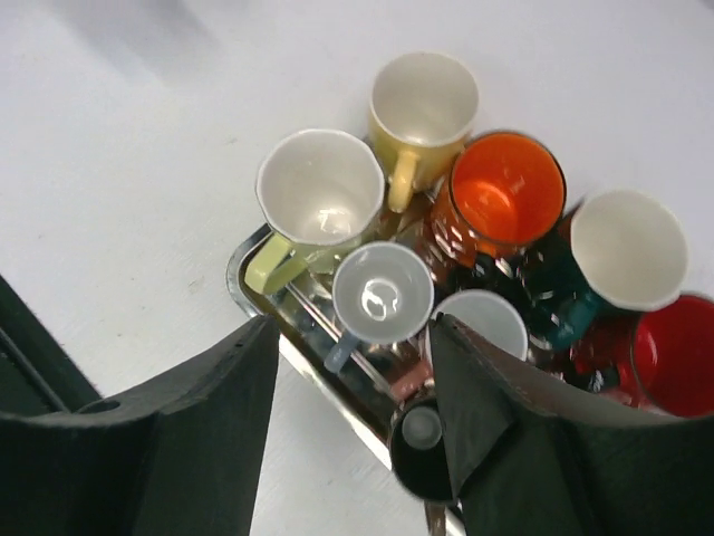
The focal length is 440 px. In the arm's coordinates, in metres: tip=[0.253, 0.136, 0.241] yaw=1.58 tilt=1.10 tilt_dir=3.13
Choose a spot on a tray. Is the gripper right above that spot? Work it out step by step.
Tray: pixel (380, 376)
Going straight down, the gripper lands at: (346, 348)
Offset right in the image ≈ 0.031 m
Offset up in the image ≈ -0.019 m
Image right, in the arm's axes = (cos(yaw), sin(yaw)) = (cos(1.58), sin(1.58)) = (-0.009, 1.000)
Image up, in the arm's axes = (-sin(yaw), cos(yaw)) = (-1.000, -0.009)
Move = offset right × image right + offset up × image up = 0.031 × (-0.009, 1.000) + (-0.019) × (-1.000, -0.009) = (0.019, 0.031) m
New position = tip + move = (0.253, 0.136) + (0.019, 0.031) = (0.272, 0.167) m
Distance to move = √(0.019² + 0.031²) = 0.036 m
Lined up (within 0.02 m)? 0.036 ≥ 0.02, so no
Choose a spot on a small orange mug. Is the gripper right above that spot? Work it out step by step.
Small orange mug: pixel (502, 198)
Going straight down, the gripper lands at: (346, 348)
Offset right in the image ≈ 0.142 m
Offset up in the image ≈ 0.138 m
Image right, in the arm's axes = (cos(yaw), sin(yaw)) = (cos(1.58), sin(1.58)) = (-0.009, 1.000)
Image up, in the arm's axes = (-sin(yaw), cos(yaw)) = (-1.000, -0.009)
Move = offset right × image right + offset up × image up = 0.142 × (-0.009, 1.000) + 0.138 × (-1.000, -0.009) = (-0.139, 0.141) m
New position = tip + move = (0.253, 0.136) + (-0.139, 0.141) = (0.114, 0.277) m
Distance to move = √((-0.139)² + 0.141²) = 0.198 m
Lined up (within 0.02 m)? 0.198 ≥ 0.02, so no
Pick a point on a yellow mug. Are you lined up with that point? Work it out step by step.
Yellow mug: pixel (425, 92)
Going straight down, the gripper lands at: (346, 348)
Offset right in the image ≈ 0.063 m
Offset up in the image ≈ 0.202 m
Image right, in the arm's axes = (cos(yaw), sin(yaw)) = (cos(1.58), sin(1.58)) = (-0.009, 1.000)
Image up, in the arm's axes = (-sin(yaw), cos(yaw)) = (-1.000, -0.009)
Move = offset right × image right + offset up × image up = 0.063 × (-0.009, 1.000) + 0.202 × (-1.000, -0.009) = (-0.203, 0.061) m
New position = tip + move = (0.253, 0.136) + (-0.203, 0.061) = (0.050, 0.197) m
Distance to move = √((-0.203)² + 0.061²) = 0.212 m
Lined up (within 0.02 m)? 0.212 ≥ 0.02, so no
